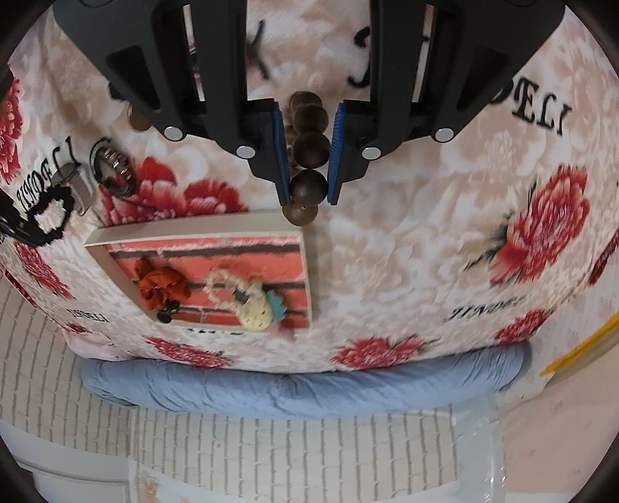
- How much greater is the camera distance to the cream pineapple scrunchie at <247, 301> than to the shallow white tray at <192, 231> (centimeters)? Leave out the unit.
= 9.6
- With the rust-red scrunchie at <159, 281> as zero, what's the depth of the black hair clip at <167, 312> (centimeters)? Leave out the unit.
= 6.3
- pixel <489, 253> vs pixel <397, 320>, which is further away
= pixel <397, 320>
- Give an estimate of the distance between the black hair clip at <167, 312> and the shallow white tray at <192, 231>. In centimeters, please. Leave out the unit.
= 22.9
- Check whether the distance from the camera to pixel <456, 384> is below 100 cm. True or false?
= True.
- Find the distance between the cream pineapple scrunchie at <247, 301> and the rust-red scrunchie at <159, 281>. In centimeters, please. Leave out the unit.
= 13.7
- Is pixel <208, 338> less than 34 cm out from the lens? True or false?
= False.
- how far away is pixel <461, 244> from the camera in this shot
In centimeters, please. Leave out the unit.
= 27.6
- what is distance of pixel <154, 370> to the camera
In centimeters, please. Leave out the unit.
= 71.7
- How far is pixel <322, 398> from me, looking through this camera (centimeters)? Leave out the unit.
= 67.3
